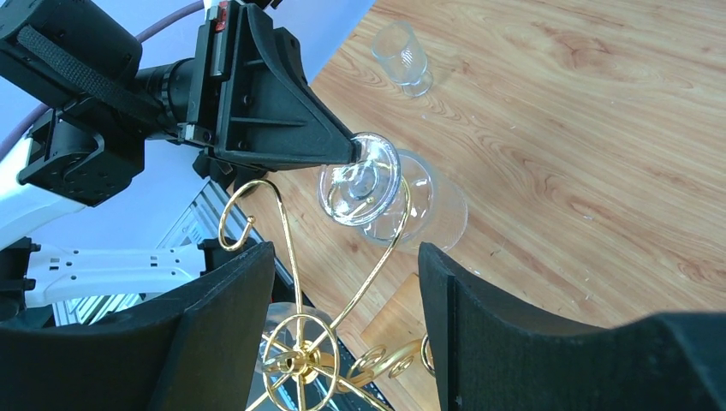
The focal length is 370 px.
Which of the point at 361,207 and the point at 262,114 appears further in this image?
the point at 262,114

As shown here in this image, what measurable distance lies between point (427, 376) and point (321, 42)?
684mm

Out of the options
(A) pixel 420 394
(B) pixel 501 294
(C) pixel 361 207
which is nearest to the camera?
(B) pixel 501 294

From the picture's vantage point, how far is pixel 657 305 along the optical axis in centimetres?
39.4

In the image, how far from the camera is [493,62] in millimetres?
588

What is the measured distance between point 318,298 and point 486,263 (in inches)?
10.71

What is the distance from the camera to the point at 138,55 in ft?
0.83

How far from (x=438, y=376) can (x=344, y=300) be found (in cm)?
48.0

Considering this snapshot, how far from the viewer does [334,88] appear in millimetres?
745

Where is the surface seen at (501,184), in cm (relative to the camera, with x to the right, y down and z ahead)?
(20.0, -2.7, 51.9)

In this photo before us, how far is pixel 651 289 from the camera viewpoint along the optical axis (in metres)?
0.40

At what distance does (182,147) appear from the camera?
2.474 feet

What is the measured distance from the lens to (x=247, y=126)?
0.764 feet

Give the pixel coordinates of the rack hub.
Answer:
(300, 360)

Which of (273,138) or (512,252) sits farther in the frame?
(512,252)

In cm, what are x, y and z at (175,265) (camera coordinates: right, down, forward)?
(-25.1, 8.4, 50.0)

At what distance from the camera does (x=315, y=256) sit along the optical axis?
63.1cm

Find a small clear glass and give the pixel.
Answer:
[403,56]

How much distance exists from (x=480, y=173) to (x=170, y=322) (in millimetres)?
517
